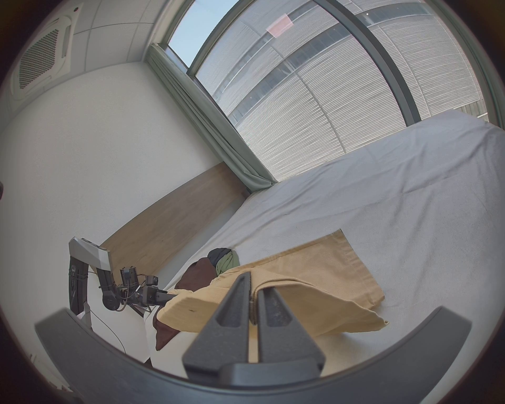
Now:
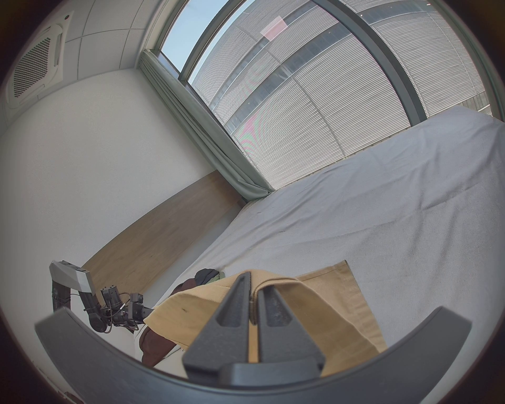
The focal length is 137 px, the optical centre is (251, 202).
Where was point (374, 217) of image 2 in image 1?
[364, 199]
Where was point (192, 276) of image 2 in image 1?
[205, 255]
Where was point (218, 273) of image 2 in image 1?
[230, 251]
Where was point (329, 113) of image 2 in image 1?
[331, 110]
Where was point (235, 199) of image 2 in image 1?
[240, 190]
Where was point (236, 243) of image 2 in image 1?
[244, 227]
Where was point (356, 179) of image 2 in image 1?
[351, 171]
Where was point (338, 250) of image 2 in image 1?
[335, 224]
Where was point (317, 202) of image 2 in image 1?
[317, 190]
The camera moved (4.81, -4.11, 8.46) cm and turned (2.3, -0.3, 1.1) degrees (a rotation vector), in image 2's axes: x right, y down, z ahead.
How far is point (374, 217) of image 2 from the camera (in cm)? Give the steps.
Same point in image 1: (364, 199)
Lens distortion: too large to triangulate
Depth ≈ 28.6 cm
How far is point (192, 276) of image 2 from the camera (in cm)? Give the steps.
Same point in image 1: (205, 255)
Lens distortion: too large to triangulate
Depth ≈ 65.3 cm
